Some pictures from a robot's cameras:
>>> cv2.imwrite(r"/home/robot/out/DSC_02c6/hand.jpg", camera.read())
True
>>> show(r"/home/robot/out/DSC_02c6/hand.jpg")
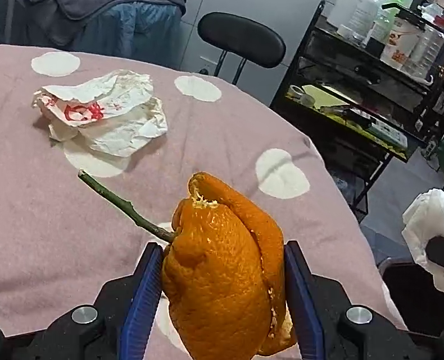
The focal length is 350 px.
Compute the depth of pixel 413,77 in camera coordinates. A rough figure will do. Around 708 millimeters
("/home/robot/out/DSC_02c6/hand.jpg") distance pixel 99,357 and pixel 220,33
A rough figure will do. Around 1143 millimeters
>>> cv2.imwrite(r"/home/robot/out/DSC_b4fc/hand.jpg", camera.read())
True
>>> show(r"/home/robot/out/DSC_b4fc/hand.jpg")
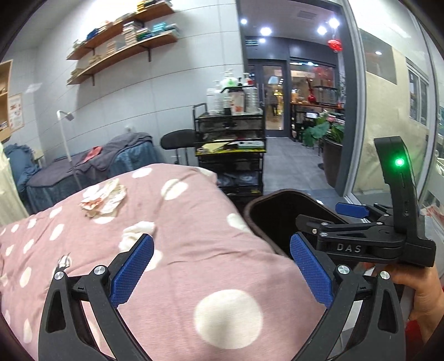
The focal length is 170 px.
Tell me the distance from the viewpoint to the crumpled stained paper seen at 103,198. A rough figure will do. Around 347 millimeters
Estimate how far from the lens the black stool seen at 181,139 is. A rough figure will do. Around 1126 millimeters
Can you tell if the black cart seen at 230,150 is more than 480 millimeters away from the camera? Yes
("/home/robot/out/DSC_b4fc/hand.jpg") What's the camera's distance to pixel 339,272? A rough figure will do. Around 60 millimeters
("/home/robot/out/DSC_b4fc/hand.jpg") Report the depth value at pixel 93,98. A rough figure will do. Around 1154 millimeters
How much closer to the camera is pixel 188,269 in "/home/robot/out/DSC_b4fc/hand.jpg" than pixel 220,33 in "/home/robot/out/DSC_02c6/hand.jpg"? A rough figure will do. 880 millimeters
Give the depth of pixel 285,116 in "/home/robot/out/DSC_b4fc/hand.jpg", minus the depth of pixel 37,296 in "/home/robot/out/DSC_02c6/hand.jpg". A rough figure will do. 3688 millimeters
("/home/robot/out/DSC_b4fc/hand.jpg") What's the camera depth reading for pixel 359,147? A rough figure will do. Around 1125 millimeters
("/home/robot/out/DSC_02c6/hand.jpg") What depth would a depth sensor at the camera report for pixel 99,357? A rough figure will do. Around 68 millimeters
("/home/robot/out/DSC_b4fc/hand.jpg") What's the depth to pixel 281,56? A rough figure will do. Around 3132 millimeters
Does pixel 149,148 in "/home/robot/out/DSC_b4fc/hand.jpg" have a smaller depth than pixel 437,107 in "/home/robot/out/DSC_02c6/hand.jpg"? Yes
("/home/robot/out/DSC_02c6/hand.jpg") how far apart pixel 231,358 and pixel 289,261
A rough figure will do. Around 39 millimeters
